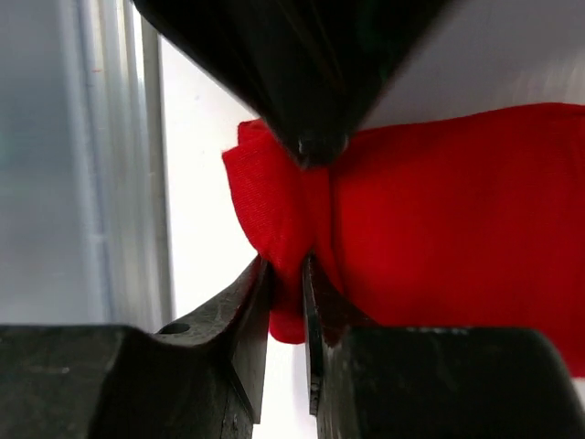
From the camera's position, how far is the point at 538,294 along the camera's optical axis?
11.4cm

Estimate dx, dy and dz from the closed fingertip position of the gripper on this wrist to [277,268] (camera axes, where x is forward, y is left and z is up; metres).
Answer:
(-0.019, 0.003, 0.000)

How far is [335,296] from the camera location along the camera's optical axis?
9.7 centimetres

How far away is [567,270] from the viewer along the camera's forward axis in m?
0.109

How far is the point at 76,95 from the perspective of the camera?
25.3cm

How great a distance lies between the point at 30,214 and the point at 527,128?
39.8cm

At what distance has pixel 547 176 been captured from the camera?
0.109 m

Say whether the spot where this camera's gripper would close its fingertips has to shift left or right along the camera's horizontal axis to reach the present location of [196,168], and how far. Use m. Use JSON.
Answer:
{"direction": "left", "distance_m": 0.052}

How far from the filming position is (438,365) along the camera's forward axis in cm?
3.2

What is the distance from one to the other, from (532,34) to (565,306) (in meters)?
0.084

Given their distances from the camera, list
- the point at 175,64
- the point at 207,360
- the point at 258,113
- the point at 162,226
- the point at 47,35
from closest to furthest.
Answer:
the point at 207,360 < the point at 258,113 < the point at 175,64 < the point at 162,226 < the point at 47,35

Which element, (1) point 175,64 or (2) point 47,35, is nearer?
(1) point 175,64

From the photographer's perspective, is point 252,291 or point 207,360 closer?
point 207,360

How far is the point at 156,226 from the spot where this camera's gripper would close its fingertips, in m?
0.119

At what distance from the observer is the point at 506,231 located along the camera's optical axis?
0.116 meters

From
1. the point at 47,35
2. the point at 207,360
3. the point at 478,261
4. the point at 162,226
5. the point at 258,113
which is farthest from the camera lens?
the point at 47,35

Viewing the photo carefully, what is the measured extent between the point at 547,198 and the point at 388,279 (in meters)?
0.058

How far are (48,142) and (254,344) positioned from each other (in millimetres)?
293

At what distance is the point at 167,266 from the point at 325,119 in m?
0.174

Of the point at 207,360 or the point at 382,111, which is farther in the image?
the point at 382,111

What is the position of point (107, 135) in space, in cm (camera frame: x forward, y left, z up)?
(24.1, 13.0, 5.5)

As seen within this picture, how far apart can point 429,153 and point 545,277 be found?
0.054 metres

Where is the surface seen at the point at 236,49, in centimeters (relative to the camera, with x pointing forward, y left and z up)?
(8.1, 1.4, 3.8)

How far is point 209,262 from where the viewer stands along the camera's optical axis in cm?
20.8

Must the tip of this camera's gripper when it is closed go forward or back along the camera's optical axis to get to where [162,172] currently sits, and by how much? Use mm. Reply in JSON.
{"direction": "forward", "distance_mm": 70}

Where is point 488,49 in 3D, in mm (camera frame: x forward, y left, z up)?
(114, -61, 54)

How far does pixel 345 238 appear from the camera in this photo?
0.456 ft
